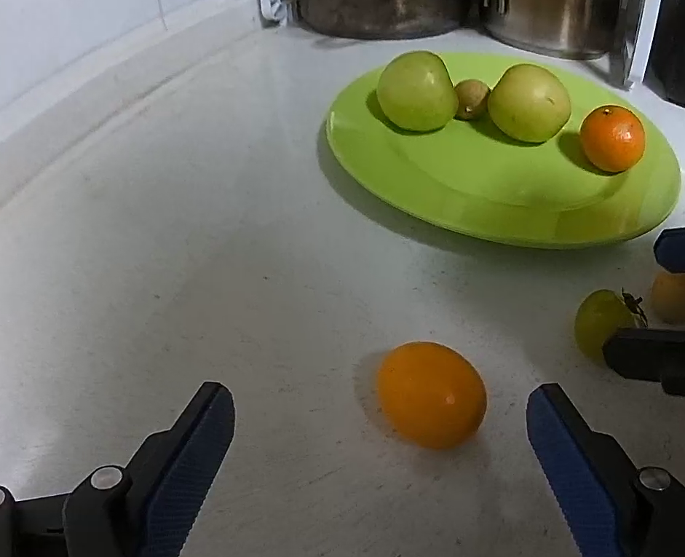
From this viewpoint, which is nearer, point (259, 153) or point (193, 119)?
point (259, 153)

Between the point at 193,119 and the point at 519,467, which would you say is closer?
the point at 519,467

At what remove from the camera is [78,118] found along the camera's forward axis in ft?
1.021

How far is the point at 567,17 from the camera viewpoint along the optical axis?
1.086ft

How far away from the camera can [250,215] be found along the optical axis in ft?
0.759

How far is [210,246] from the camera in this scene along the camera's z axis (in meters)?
0.219

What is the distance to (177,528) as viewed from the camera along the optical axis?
0.075 metres

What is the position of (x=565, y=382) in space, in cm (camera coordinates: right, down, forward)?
(8.4, 4.0, 15.3)

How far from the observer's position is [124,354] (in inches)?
7.02

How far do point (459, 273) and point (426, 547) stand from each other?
0.381ft

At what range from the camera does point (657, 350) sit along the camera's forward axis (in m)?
0.105

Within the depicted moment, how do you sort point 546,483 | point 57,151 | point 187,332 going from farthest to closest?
point 57,151 → point 187,332 → point 546,483

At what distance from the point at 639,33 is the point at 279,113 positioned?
0.982 ft

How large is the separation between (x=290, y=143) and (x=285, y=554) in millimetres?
233

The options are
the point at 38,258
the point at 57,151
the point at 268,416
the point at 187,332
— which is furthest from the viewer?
the point at 57,151

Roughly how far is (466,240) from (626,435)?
0.376 feet

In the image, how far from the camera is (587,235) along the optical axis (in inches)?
6.97

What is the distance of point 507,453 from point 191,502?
0.104 metres

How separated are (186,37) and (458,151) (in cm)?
30.3

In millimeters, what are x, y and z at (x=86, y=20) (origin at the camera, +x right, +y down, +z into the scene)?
(-222, -214, 289)

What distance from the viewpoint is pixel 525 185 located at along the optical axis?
22.4 centimetres

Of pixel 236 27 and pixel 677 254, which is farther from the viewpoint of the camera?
pixel 236 27

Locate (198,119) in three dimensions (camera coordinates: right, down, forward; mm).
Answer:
(-112, -120, 316)
